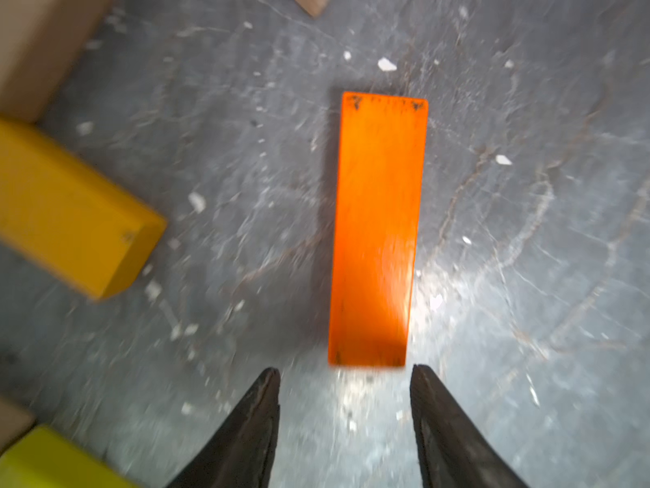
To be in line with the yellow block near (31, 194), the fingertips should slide 0.10 meters left.
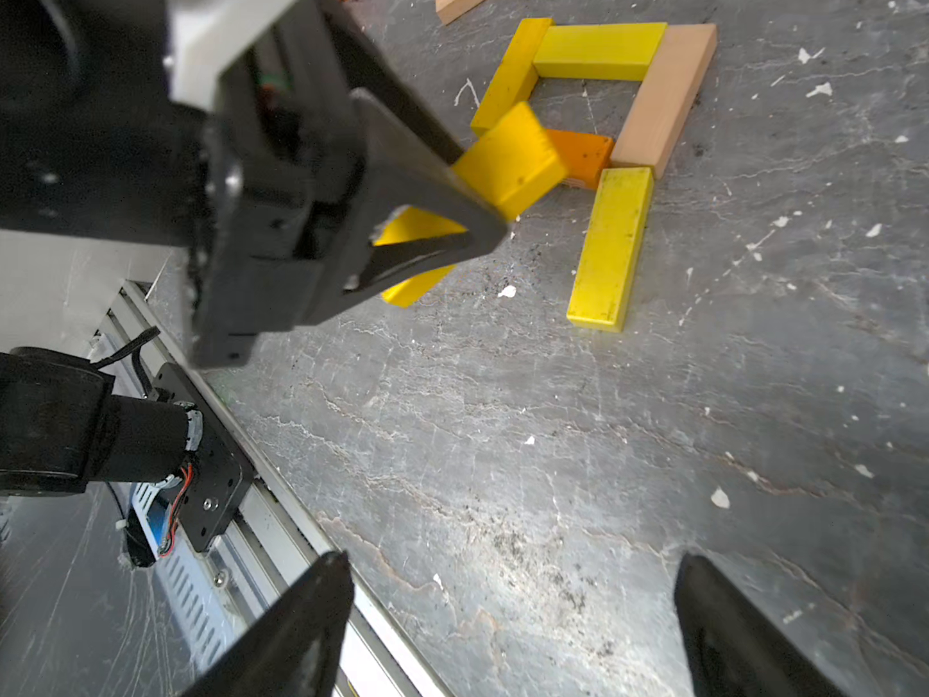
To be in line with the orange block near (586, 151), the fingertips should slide 0.04 meters right.
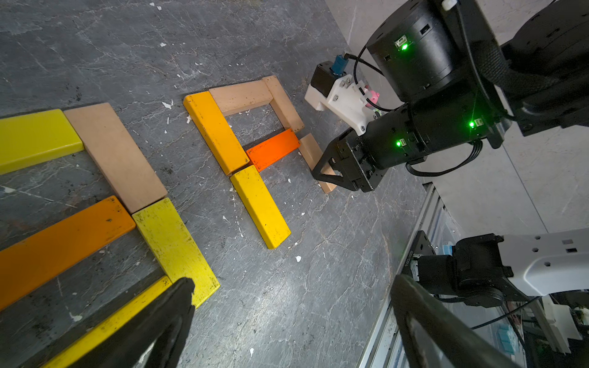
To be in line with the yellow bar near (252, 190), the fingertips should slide 0.05 meters left.
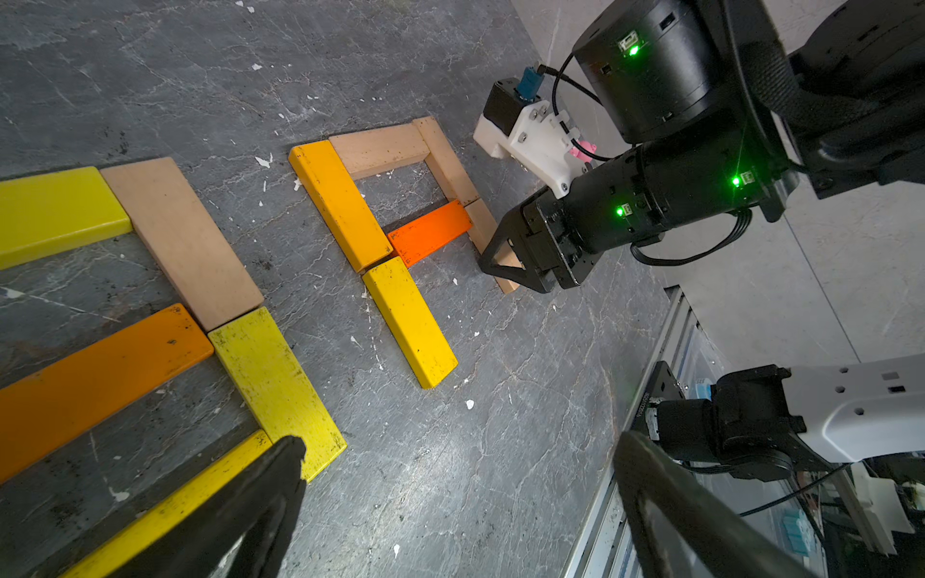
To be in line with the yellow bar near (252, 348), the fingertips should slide 0.11 meters left.
